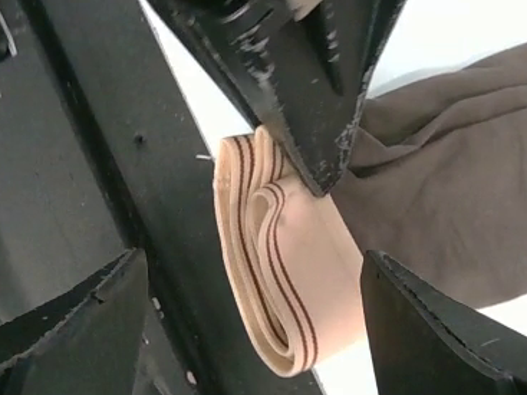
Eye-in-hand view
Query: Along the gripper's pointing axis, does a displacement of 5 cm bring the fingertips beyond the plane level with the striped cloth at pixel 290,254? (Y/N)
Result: Y
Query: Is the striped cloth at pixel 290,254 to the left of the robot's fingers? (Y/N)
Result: N
